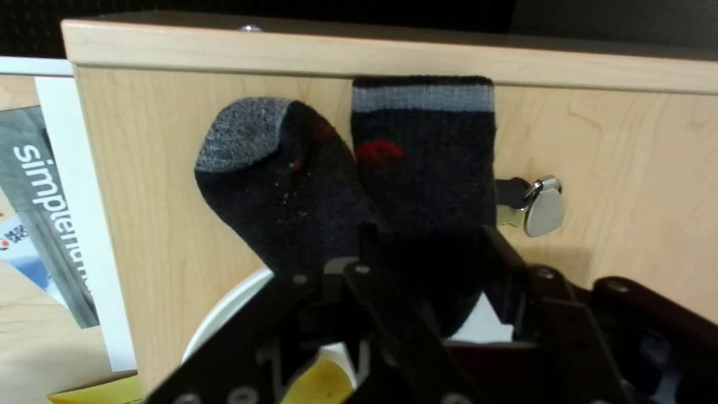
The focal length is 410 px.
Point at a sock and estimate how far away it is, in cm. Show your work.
Position in the image: (337, 196)
Edges: (237, 234), (338, 134)
Span in the image = √((338 - 237)² + (234 - 134)²) = 142 px
Actual span ≈ 7.2 cm
Depth = focal length × actual span / span in the image = 410 × 7.2 / 142 = 20.8 cm
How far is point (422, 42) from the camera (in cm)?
21.9
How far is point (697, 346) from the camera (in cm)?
9.7
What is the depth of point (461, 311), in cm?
19.2
